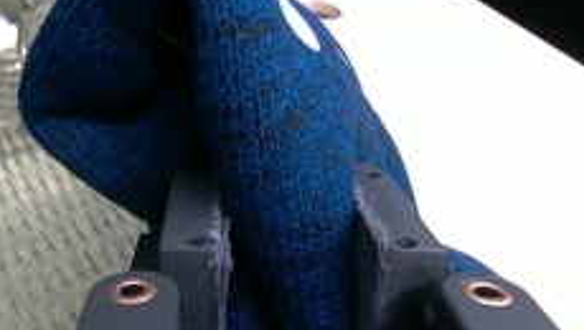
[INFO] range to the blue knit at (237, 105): 8.5 cm
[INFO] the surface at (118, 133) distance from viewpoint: 11.7 cm
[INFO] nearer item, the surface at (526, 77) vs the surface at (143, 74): The surface at (143, 74)
